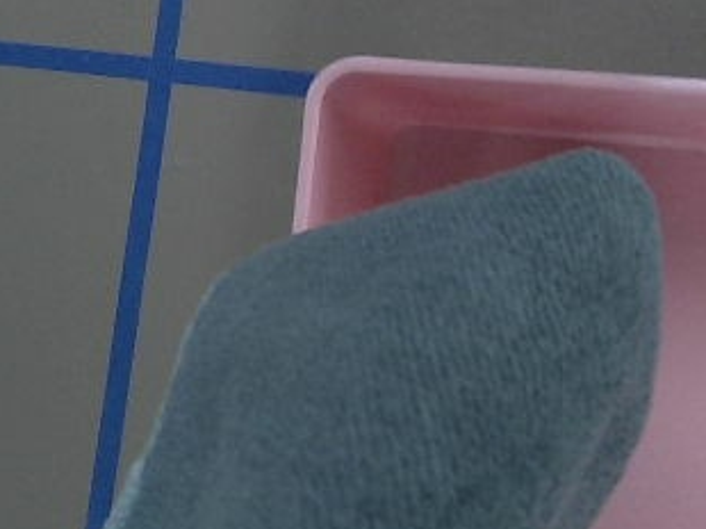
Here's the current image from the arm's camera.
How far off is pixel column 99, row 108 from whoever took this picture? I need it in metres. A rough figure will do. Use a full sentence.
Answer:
Pixel column 99, row 108 has a depth from the camera of 0.42 m.
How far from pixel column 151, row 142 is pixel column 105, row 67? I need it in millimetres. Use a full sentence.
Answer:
The real-world distance between pixel column 105, row 67 and pixel column 151, row 142 is approximately 37 mm.
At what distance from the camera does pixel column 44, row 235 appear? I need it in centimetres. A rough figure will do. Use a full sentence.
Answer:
Relative to the camera, pixel column 44, row 235 sits at a depth of 43 cm.
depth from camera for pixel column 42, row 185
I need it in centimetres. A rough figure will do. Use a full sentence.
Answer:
From the lens, pixel column 42, row 185 is about 43 cm away.
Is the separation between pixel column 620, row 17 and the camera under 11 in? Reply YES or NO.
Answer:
NO.
